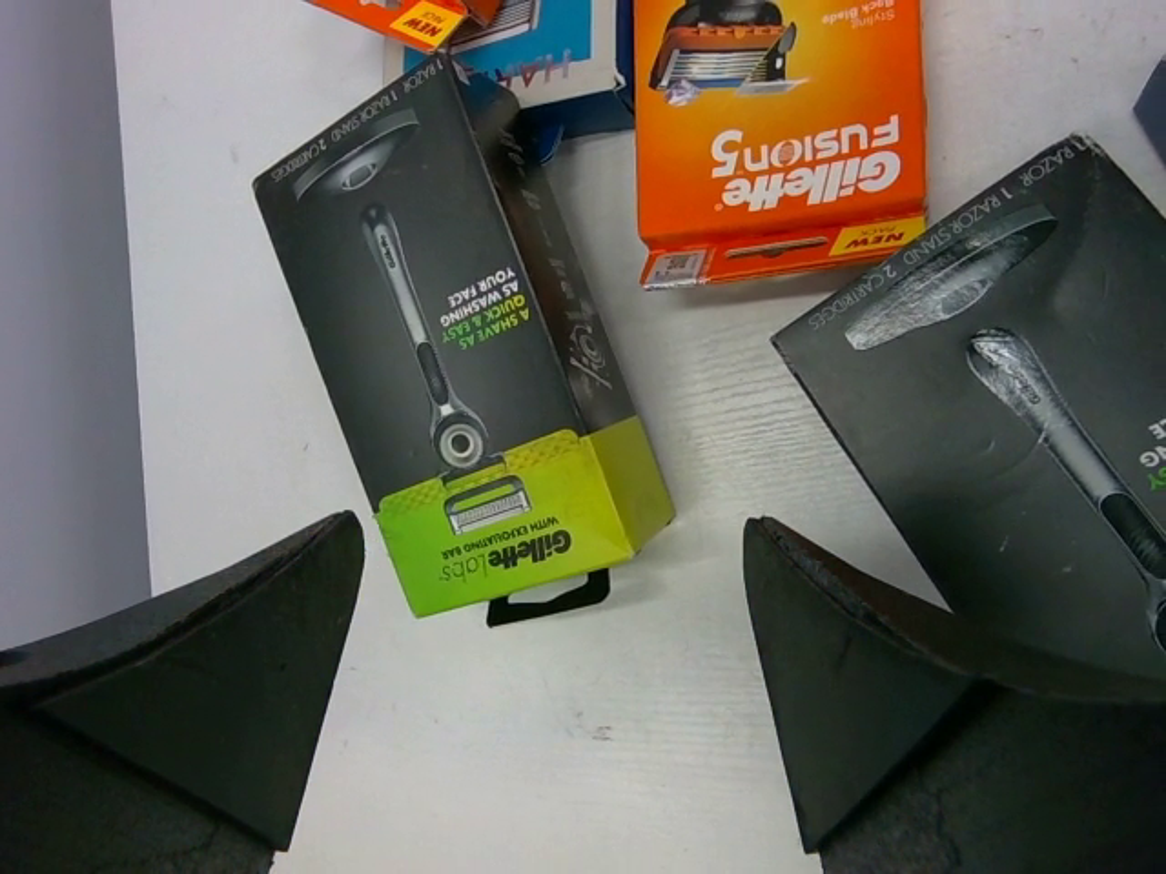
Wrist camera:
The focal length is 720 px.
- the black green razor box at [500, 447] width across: 0.105 m
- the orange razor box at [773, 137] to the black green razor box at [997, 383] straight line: 0.117 m
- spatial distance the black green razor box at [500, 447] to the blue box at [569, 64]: 0.152 m
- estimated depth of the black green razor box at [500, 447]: 0.250 m
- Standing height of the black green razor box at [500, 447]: 0.086 m
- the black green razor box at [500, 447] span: 0.178 m
